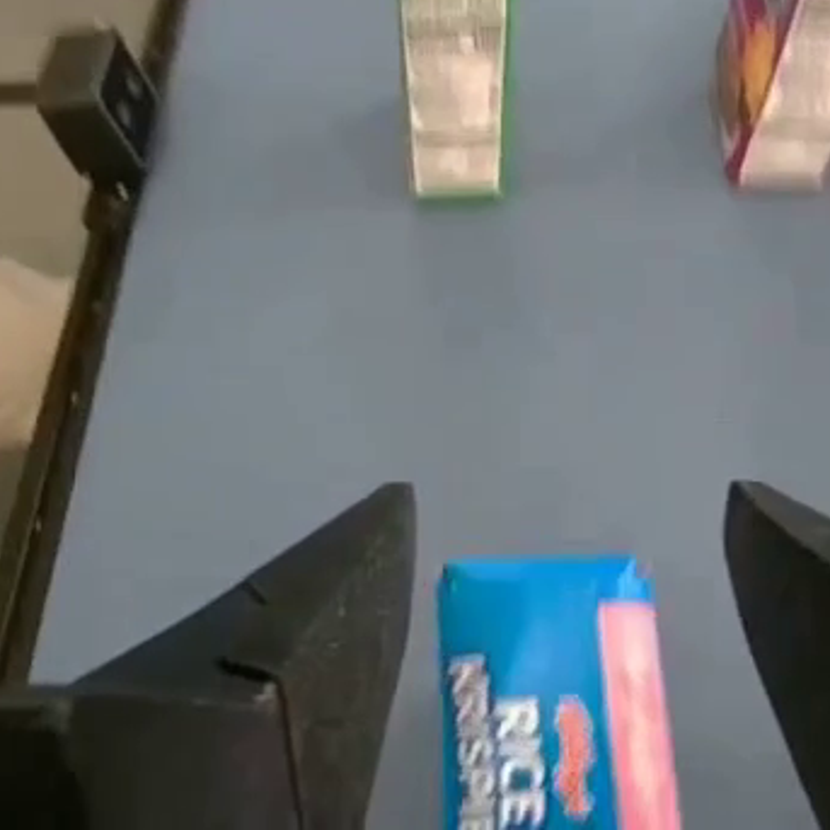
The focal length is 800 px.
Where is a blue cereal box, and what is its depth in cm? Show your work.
Pixel: (560, 765)
Edge pixels: (444, 699), (664, 691)
Apparent size = sqrt((664 - 444)^2 + (699 - 691)^2) = 220 px
True size ≈ 3.7 cm
Depth = focal length * true size / apparent size = 800 * 3.7 / 220 = 13.5 cm
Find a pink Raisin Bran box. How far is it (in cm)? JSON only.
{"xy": [814, 6], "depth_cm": 27.8}
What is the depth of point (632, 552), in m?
0.267
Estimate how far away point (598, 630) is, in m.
0.135
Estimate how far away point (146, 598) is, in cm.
26.7
